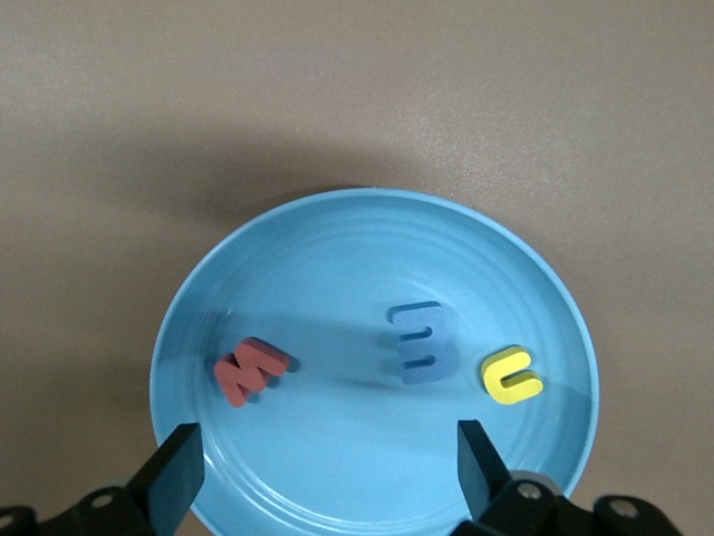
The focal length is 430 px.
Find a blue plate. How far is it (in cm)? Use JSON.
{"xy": [343, 449], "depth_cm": 21.8}
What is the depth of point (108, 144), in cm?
19.3
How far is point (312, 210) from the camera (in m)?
0.175
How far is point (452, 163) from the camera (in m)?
0.190
